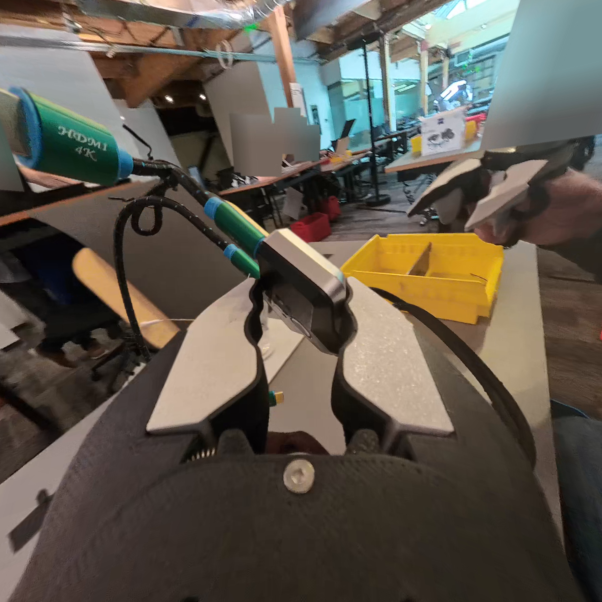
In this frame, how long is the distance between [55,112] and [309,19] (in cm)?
541.3

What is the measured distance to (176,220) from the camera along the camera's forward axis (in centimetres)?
50.5

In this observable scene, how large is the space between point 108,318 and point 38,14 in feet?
12.092

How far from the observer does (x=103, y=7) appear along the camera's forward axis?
2426mm

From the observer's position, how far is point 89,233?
1.378ft

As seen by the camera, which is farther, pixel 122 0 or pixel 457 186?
pixel 122 0

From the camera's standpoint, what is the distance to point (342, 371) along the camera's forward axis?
75 mm

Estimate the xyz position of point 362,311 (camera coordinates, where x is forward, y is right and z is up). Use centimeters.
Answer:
(9.9, 2.4, -0.4)

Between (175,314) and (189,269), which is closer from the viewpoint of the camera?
(175,314)

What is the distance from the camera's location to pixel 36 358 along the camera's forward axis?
246.6cm

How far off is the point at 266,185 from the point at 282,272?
9.145 feet

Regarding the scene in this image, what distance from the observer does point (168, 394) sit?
6.9 centimetres

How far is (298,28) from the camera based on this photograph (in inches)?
150.83

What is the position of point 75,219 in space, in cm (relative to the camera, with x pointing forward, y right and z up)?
(44.0, -39.3, 14.2)

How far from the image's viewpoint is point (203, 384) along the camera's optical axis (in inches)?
2.80

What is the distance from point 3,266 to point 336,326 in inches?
94.83

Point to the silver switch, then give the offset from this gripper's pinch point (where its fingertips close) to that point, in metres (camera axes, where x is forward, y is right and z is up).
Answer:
(304, 277), offset (-0.045, 0.001, -0.001)
